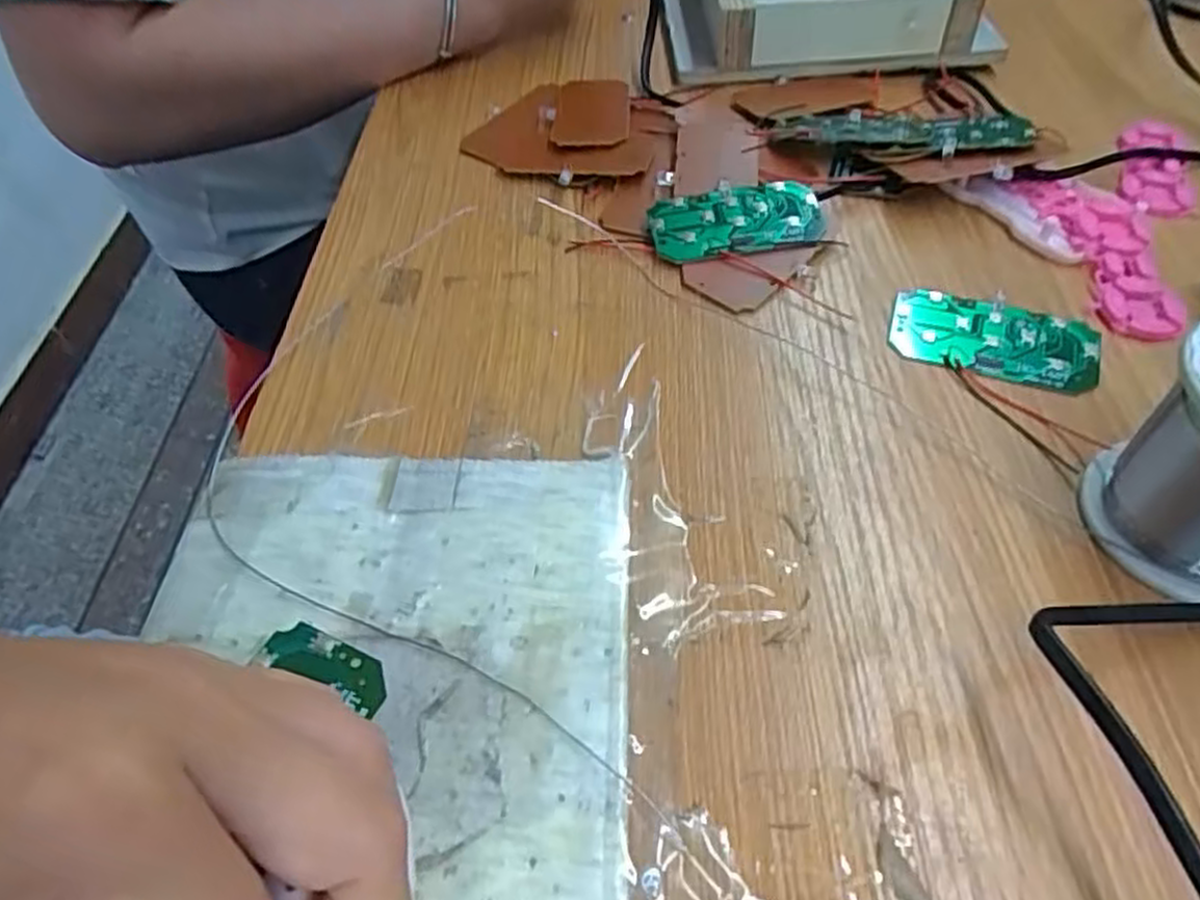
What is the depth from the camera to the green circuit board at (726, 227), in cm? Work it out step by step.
Opposite edges: (647, 234), (821, 208)
Physical span across the line of sight ≈ 7.7 cm
Span in the image = √((821 − 647)² + (234 − 208)²) = 176 px
Focal length ≈ 790 px
Depth = focal length × physical span / span in the image = 790 × 7.7 / 176 = 34.6 cm
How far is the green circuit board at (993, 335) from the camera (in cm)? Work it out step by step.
Opposite edges: (890, 316), (1100, 364)
Physical span across the line of sight ≈ 8.3 cm
Span in the image = √((1100 − 890)² + (364 − 316)²) = 215 px
Depth = focal length × physical span / span in the image = 790 × 8.3 / 215 = 30.5 cm
